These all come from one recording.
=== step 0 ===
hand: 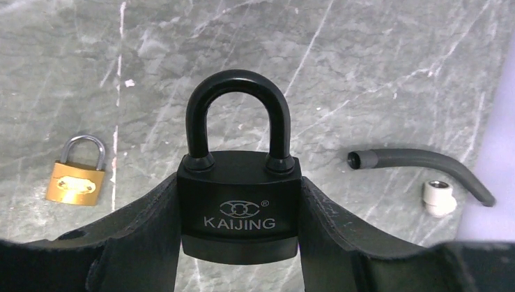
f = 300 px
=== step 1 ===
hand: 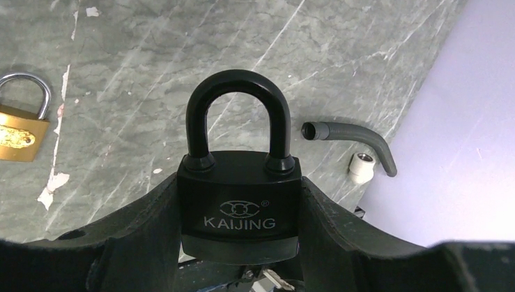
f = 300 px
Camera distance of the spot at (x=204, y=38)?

Roughly 24.7 cm.

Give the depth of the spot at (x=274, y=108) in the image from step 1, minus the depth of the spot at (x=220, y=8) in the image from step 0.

-15.6 cm.

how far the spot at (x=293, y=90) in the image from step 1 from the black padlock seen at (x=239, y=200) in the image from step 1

Roughly 24.7 cm.

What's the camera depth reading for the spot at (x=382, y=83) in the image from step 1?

Roughly 48.3 cm.

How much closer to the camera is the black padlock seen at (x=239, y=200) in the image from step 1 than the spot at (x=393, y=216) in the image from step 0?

34.1 cm.

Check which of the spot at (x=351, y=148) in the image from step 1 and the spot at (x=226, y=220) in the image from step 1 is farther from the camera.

The spot at (x=351, y=148) in the image from step 1.

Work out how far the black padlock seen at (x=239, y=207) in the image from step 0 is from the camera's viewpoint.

Roughly 12.4 cm.

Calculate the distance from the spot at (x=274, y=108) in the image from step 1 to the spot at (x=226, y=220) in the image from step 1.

Roughly 5.2 cm.

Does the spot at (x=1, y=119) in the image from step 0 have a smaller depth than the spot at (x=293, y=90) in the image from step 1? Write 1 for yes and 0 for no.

1

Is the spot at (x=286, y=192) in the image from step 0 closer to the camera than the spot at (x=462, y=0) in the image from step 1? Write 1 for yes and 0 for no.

1

